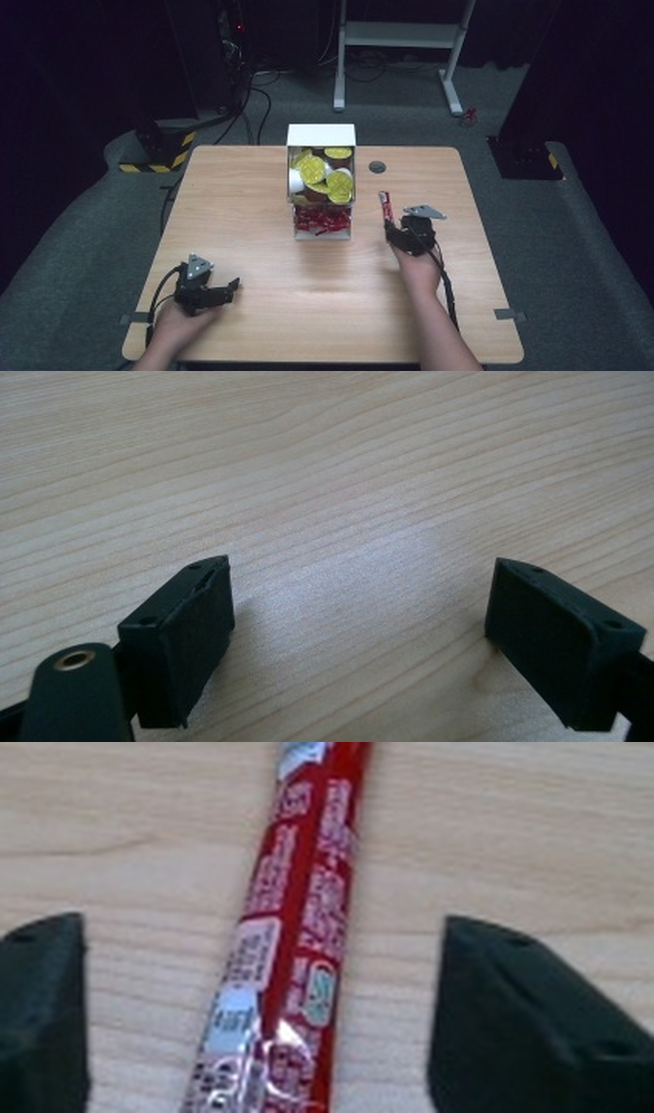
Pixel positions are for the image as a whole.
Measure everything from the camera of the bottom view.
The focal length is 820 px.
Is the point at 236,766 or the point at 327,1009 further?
the point at 236,766

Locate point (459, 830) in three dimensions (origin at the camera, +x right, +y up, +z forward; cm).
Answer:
(2.9, 2.2, 19.4)

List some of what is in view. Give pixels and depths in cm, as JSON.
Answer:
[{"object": "sachet", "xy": [274, 993], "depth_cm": 15.1}]

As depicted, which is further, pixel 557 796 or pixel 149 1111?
pixel 557 796

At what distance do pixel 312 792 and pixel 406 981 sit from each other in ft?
0.157

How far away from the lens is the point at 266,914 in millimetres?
163

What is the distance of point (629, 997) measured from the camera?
0.169 meters

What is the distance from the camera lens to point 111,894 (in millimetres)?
177

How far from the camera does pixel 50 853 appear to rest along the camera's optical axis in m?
0.184

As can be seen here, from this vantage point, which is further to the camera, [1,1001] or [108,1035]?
[108,1035]

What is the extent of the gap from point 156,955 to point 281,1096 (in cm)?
4.5

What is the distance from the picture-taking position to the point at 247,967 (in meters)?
0.155

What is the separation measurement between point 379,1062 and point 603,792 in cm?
9.0

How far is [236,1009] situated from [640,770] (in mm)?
120

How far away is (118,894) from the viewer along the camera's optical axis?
0.582ft

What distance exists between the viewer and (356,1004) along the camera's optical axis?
16.4cm

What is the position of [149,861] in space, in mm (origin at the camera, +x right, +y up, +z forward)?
(-41, 15, 184)

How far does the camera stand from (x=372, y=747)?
20.5cm
